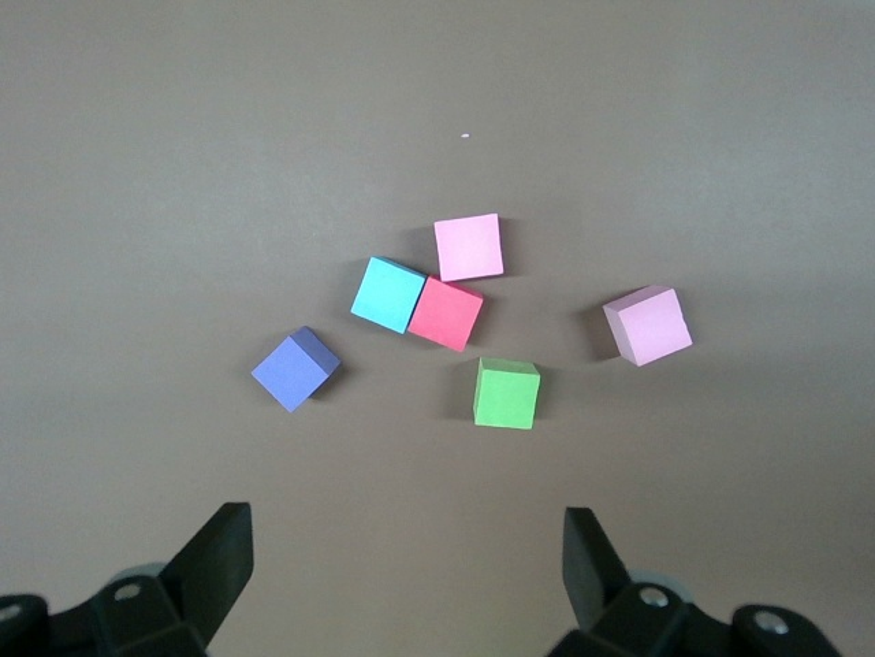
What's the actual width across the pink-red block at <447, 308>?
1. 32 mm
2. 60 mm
2.
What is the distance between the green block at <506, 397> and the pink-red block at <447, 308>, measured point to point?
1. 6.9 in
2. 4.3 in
2.
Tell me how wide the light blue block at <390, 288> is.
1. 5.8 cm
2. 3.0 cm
1.
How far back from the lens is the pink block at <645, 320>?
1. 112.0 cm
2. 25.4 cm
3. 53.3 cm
3.
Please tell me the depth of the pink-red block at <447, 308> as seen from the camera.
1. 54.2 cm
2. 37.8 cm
1.
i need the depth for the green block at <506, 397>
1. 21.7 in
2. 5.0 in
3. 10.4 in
1.
